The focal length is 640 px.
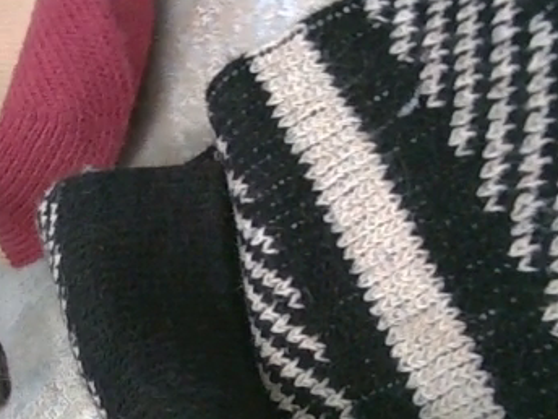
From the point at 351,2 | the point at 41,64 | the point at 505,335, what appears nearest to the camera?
the point at 505,335

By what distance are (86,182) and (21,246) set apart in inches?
2.15

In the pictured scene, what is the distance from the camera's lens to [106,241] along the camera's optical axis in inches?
3.60

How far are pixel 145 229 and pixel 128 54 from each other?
53mm

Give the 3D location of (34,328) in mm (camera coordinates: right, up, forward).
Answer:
(-65, -31, 161)

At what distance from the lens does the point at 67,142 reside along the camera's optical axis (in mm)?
126

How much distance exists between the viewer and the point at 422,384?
75 mm

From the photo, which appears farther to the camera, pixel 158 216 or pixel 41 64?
pixel 41 64

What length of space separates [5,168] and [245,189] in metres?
0.065

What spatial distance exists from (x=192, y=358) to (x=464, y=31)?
2.13 inches

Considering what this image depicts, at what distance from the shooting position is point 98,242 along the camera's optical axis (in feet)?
0.299

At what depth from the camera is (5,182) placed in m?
0.131

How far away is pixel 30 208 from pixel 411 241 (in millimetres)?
90

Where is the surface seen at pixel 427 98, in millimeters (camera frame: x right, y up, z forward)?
(18, 14, 82)

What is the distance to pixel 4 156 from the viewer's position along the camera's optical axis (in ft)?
0.420

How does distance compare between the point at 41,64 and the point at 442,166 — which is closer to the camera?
the point at 442,166

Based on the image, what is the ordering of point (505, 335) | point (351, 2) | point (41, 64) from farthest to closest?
point (41, 64) > point (351, 2) > point (505, 335)

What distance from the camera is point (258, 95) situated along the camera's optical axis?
0.092 meters

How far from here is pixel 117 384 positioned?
0.272 feet

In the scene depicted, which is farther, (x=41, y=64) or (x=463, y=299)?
(x=41, y=64)

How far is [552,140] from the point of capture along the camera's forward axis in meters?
0.074

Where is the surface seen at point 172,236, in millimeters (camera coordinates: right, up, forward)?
(-16, -4, 94)
